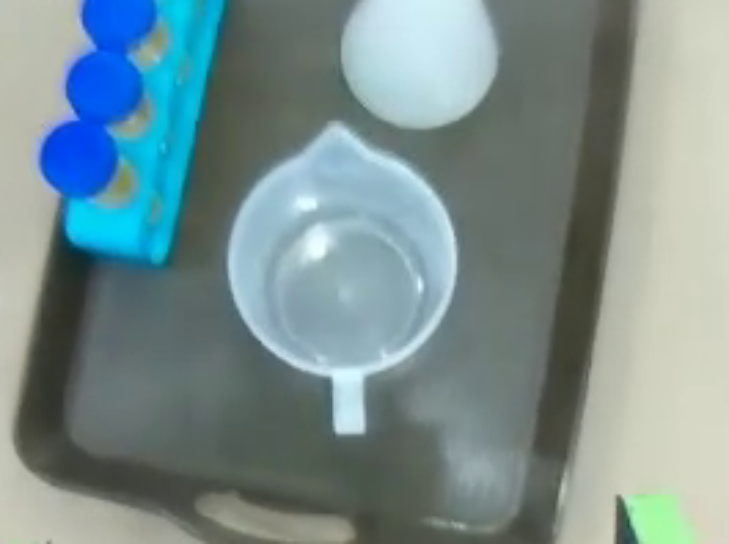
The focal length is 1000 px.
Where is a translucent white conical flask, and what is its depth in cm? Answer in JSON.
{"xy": [419, 39], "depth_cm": 44.7}
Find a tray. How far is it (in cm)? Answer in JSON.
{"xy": [158, 405], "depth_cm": 53.2}
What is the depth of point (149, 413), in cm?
53.2
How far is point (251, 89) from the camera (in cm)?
54.8
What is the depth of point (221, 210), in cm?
54.1
